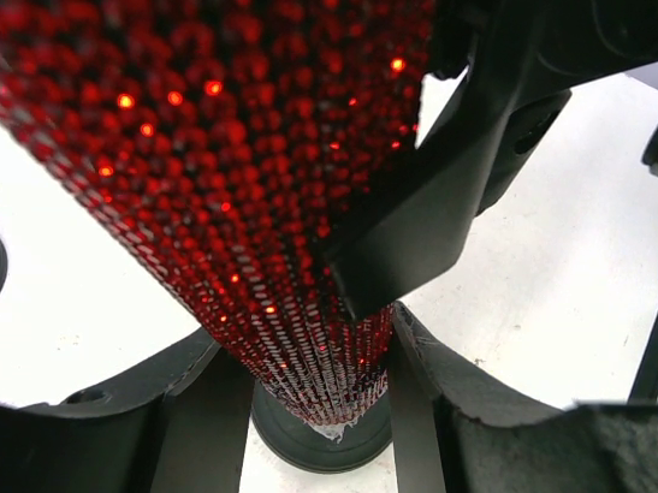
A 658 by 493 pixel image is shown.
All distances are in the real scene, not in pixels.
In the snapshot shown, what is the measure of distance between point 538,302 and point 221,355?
34.2 centimetres

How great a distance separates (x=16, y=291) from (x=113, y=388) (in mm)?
320

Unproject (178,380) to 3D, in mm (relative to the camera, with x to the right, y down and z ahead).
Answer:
(-26, 23, 82)

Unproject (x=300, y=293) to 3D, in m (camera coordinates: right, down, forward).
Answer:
(-0.005, 0.008, 0.077)

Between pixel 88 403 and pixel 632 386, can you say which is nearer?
pixel 88 403

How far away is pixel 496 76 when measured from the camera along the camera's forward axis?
63 millimetres

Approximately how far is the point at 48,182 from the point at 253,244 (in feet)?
1.282

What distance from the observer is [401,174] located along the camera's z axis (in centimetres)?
6.6

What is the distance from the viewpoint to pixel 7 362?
314 millimetres

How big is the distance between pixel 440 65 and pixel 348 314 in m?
0.047

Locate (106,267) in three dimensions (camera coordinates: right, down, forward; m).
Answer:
(-0.166, 0.016, 0.355)

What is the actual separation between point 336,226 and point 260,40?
1.16 inches

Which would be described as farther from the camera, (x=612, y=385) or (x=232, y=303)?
(x=612, y=385)

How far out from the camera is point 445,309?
0.366m

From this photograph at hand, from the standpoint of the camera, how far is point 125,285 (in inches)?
13.75

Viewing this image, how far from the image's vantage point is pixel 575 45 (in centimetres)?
6.9

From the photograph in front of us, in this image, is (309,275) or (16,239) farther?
(16,239)

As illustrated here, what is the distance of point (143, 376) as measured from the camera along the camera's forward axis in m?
0.087

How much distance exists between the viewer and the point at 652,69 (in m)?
0.553

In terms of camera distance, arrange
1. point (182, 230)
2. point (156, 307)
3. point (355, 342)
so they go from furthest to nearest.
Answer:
point (156, 307), point (355, 342), point (182, 230)

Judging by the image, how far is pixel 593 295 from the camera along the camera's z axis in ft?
1.267

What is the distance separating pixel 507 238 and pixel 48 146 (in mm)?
400

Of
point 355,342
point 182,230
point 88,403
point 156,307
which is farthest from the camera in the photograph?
point 156,307
